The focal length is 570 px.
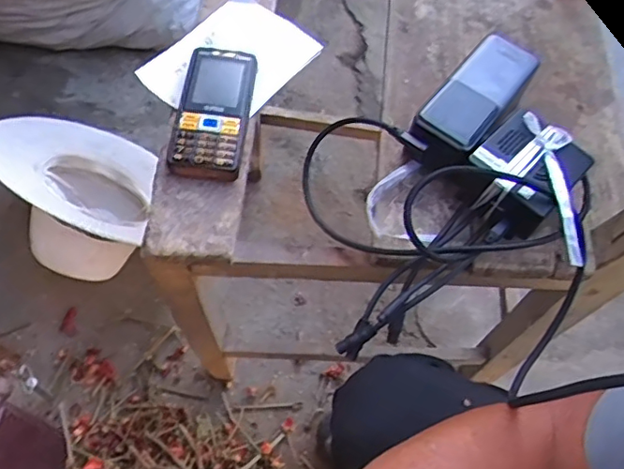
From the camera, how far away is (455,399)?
1.281 feet

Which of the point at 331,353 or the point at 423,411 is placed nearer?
the point at 423,411

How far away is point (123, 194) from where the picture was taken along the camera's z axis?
36.06 inches

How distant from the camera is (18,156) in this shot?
2.473 feet

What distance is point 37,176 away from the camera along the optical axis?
751 mm

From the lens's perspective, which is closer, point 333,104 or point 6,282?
point 6,282

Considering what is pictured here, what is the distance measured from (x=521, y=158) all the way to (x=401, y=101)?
0.410 feet

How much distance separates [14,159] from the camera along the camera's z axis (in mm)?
734

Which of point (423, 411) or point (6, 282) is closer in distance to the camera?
point (423, 411)

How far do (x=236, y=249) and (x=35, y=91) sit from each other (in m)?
0.824

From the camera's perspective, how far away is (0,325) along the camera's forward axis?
84.8 cm

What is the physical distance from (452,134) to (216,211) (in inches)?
7.55

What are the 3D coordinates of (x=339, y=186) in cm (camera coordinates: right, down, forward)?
(4.7, -8.2, 97.2)

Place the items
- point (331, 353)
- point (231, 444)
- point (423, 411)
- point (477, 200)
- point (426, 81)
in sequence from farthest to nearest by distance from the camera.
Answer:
1. point (231, 444)
2. point (331, 353)
3. point (426, 81)
4. point (477, 200)
5. point (423, 411)

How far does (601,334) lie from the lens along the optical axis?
867 millimetres

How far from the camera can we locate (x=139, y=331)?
33.16 inches

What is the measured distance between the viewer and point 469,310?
871mm

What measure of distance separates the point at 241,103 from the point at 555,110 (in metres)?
0.274

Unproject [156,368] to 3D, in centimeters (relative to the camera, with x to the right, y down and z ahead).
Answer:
(-22.1, 18.9, 81.1)

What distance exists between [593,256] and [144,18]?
0.852m

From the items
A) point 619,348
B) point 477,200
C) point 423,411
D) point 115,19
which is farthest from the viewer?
point 115,19

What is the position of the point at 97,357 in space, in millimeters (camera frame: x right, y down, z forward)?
(-306, 176, 821)

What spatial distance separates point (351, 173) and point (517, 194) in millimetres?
559
